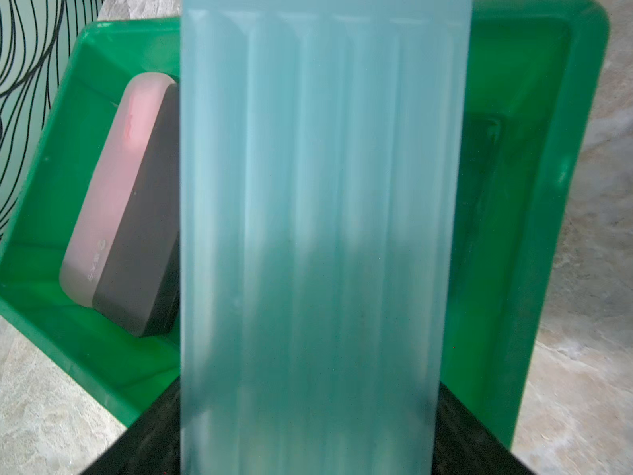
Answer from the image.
**How far does the camera sit from the point at <573, 395>?**
Its depth is about 14.5 centimetres.

**Need to know if the point at <292, 247> is further from the camera than the point at <589, 401>. Return a boolean.**
False

**Estimate depth: the point at <361, 139>.**
About 7.2 centimetres from the camera.

**I want to know how far the point at <589, 401> is from the point at <240, 182>.**
Close to 19.2 centimetres.

